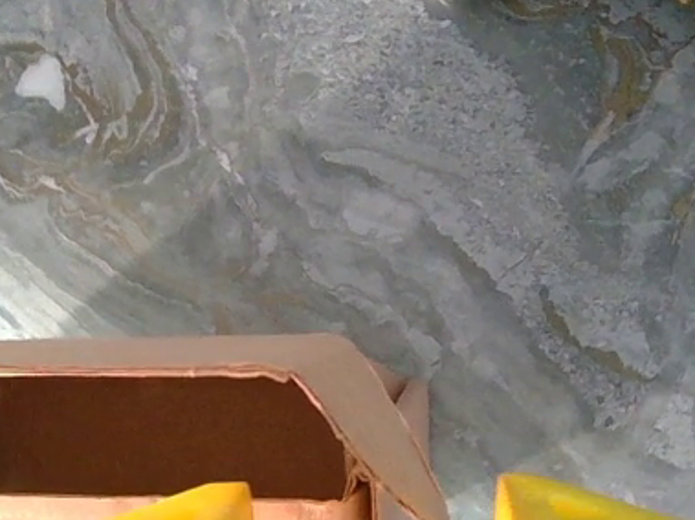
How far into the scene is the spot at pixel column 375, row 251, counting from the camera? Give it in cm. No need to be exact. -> It's roughly 23 cm from the lens.
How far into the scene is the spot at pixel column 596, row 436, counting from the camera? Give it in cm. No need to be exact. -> It's roughly 21 cm from the lens.
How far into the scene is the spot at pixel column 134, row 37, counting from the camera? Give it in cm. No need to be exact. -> It's roughly 25 cm from the lens.
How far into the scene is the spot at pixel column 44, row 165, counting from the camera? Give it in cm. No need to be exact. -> It's roughly 26 cm from the lens.
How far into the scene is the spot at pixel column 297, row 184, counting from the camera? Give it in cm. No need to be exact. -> It's roughly 23 cm from the lens.
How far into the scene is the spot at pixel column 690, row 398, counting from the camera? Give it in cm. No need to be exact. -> It's roughly 20 cm from the lens.
